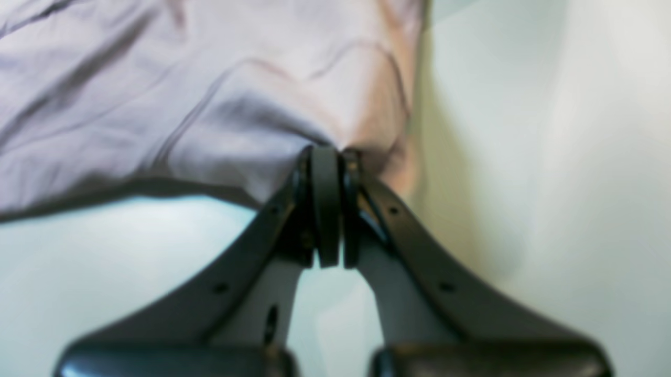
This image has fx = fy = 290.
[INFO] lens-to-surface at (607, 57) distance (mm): 212
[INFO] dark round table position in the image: Not in the image
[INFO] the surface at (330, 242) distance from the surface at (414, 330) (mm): 43
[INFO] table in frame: Yes
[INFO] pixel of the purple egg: Not in frame
